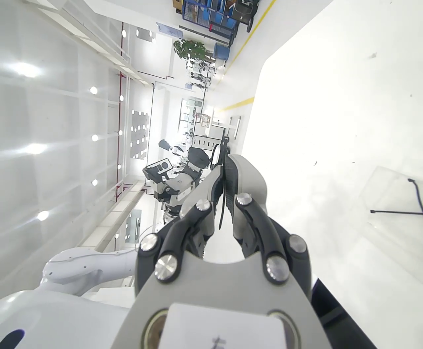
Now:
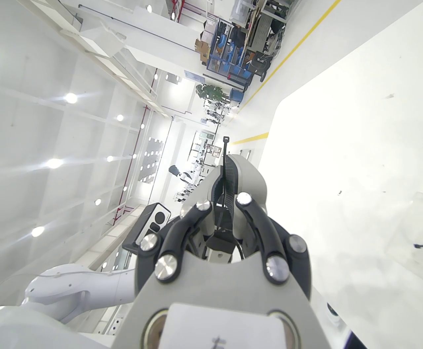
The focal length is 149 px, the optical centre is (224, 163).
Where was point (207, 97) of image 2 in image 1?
[189, 56]
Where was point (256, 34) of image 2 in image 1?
out of view
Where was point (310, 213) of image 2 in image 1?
[290, 183]
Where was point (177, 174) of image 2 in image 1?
[169, 148]
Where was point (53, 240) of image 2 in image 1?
[60, 221]
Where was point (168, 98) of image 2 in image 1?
[144, 61]
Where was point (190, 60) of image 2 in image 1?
[162, 8]
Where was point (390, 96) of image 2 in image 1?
[372, 57]
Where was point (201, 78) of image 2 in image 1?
[178, 32]
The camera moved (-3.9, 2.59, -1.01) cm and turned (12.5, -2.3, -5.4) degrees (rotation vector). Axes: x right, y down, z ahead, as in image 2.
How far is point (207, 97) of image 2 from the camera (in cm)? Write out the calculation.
Match in image 1: (189, 56)
Lens distortion: small
Without the rotation = (189, 56) rotated by (-12.5, 2.3, 5.4) degrees = (207, 98)
Shift in y = 98 - 97 = 1 px, too small to triangulate
Estimated depth ≈ 586.5 cm
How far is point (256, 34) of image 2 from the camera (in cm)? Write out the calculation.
Match in image 1: out of view, so can't triangulate
Estimated depth ≈ 346.1 cm
